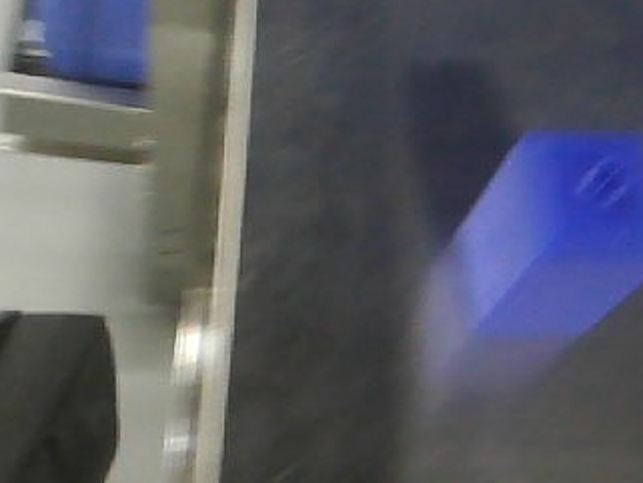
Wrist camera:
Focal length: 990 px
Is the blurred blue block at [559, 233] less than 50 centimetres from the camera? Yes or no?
Yes
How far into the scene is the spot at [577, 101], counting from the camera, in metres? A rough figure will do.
From where the picture was taken, the spot at [577, 101] is about 0.41 metres away.
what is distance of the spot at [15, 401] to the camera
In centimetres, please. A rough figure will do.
From the lens, the spot at [15, 401] is about 10 centimetres away.
